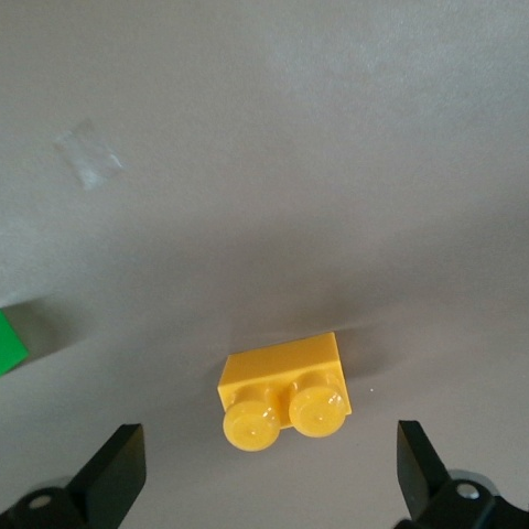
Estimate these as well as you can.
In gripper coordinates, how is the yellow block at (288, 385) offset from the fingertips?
0.2 inches to the right, 0.0 inches up and 1.9 inches forward.
